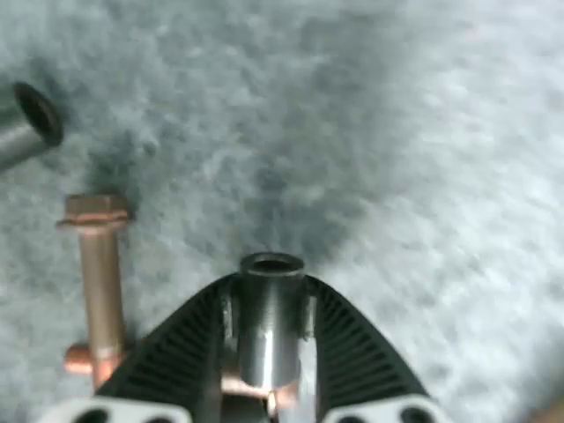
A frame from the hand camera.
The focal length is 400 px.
1. For this image, determine the depth of the dark sleeve seen at <270, 321>. Round it. Answer in a sentence.
It's about 0.11 m away.
2. For this image, determine the depth of the spot at <390, 116>. Round it. Answer in a sentence.
It's about 0.13 m away.
3. For this image, determine the depth of the spot at <534, 175>. Round it. Answer in a sentence.
It's about 0.14 m away.
4. For this image, determine the depth of the spot at <377, 166>. Round it. Answer in a sentence.
It's about 0.13 m away.
5. For this image, determine the depth of the spot at <443, 64>. Round it. Answer in a sentence.
It's about 0.12 m away.
